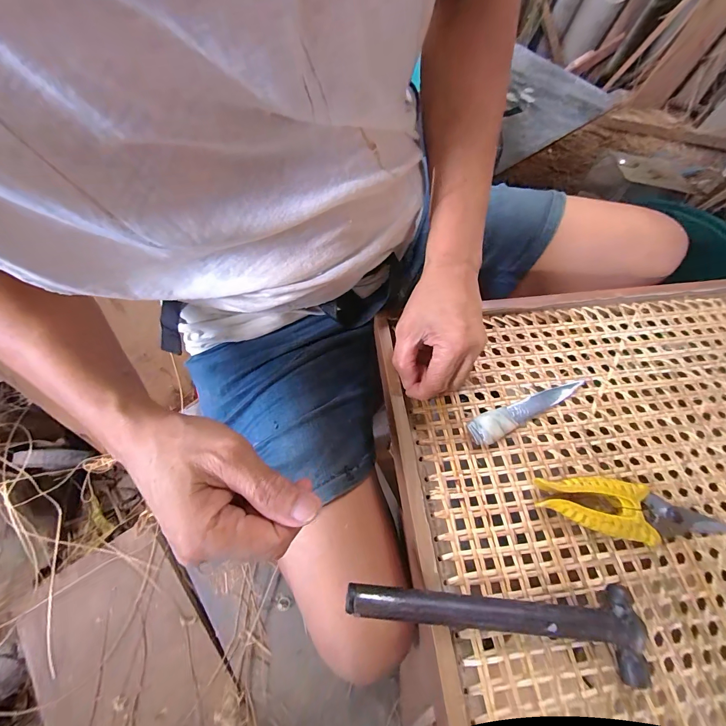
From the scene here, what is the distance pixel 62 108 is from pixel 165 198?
0.053 m

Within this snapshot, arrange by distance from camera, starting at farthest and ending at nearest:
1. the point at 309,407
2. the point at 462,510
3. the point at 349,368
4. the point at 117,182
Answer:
the point at 349,368, the point at 309,407, the point at 462,510, the point at 117,182

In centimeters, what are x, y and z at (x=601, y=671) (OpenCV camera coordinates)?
(17.8, 23.1, 25.1)

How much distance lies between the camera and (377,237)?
0.283 meters

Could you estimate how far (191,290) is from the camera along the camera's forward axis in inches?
10.44

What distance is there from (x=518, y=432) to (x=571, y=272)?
0.865 feet

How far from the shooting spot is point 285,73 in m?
0.173

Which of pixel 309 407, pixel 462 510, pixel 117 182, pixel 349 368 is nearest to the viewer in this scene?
pixel 117 182

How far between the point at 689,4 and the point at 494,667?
262.0 cm

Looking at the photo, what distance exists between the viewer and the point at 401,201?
0.285 m

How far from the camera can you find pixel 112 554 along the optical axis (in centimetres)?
64.3

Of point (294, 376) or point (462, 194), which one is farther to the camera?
point (294, 376)

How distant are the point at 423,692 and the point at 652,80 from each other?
256.1 centimetres

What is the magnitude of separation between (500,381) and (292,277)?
0.773 feet

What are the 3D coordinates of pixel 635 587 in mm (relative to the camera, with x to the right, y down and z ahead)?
(225, 185, 277)

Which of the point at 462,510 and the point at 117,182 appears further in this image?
the point at 462,510

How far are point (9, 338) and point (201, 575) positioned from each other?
1.986 feet

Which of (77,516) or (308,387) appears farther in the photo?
(77,516)

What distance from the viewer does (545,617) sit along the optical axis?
0.804ft

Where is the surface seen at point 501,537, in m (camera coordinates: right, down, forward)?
(0.118, 0.149, 0.287)

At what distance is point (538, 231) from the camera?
0.414 metres

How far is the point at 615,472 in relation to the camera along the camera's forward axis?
1.034 ft

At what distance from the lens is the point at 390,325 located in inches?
14.76
